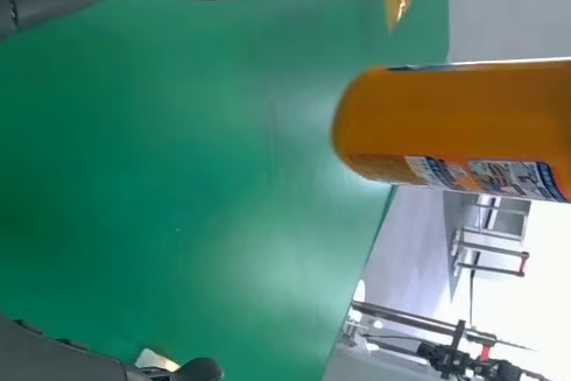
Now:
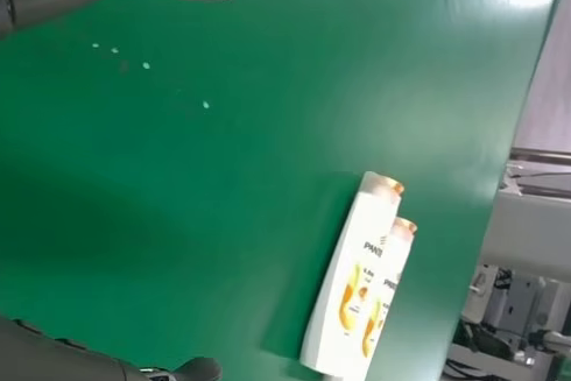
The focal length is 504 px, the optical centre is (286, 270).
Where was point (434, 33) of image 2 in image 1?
[252, 208]
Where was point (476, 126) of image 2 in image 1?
[302, 300]
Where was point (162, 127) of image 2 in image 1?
out of view
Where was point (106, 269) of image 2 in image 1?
out of view
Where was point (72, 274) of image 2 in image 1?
out of view
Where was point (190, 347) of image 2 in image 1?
out of view
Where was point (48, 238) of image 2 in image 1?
out of view
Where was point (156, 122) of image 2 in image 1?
out of view
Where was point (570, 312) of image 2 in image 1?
out of view
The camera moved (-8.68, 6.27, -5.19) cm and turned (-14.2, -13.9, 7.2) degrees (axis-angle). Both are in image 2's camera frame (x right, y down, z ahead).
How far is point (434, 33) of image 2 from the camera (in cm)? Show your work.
Match in image 1: (252, 208)
Lens distortion: small
Corrected for the turn = (252, 208) rotated by (14.2, 13.9, -7.2) degrees = (361, 70)
Shift in x = 361 - 434 = -73 px
Pixels from centre = 361 - 286 = 75 px
Depth = (focal length * move right - pixels from centre * move ahead) / shift = (504 * (-8.68) - 75 * (-5.19)) / (-73) = (-4374.72 - (-389.25)) / (-73) = -3985.47 / (-73) = 54.6 cm
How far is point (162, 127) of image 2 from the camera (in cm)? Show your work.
Match in image 1: out of view, so can't triangulate
Estimated depth ~ 29.4 cm
